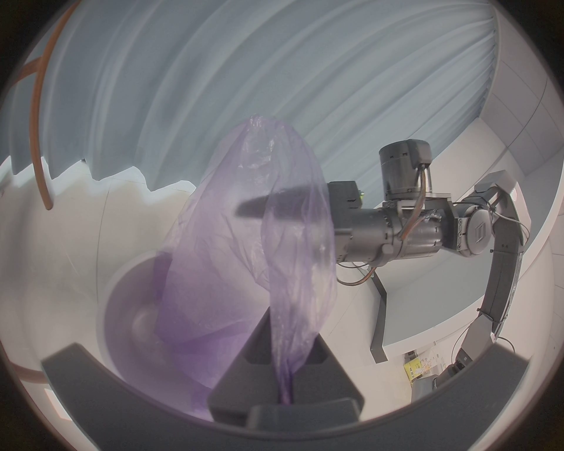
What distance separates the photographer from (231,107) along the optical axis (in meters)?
0.394

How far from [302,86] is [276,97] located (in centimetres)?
8.3

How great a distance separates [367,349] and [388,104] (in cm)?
143.9

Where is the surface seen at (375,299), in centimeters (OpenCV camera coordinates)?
(101.4, 79.8, 138.9)

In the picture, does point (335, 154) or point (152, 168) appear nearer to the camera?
point (152, 168)

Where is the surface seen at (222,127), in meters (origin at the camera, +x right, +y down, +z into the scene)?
(-0.197, -0.329, 0.435)

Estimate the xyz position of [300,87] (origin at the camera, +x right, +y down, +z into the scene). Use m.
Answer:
(0.056, -0.403, 0.348)

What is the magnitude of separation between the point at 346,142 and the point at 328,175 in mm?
249

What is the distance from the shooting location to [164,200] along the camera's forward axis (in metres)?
0.464

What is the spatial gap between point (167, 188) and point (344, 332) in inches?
44.86

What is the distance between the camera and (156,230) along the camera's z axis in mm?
391

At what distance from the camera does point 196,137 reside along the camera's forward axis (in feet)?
1.331

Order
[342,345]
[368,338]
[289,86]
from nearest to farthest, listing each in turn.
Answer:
[289,86], [342,345], [368,338]

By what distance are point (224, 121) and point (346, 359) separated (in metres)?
1.199

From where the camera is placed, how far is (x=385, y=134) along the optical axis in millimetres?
682

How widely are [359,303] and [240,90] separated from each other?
58.27 inches

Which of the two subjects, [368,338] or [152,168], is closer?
[152,168]

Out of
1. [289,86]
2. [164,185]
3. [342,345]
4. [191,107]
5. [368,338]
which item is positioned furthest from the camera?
[368,338]

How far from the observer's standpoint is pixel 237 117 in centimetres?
41.7

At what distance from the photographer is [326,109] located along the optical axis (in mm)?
474

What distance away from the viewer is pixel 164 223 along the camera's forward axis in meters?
0.426

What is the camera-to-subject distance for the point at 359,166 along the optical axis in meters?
0.874

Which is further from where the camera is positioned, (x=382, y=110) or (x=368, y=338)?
(x=368, y=338)
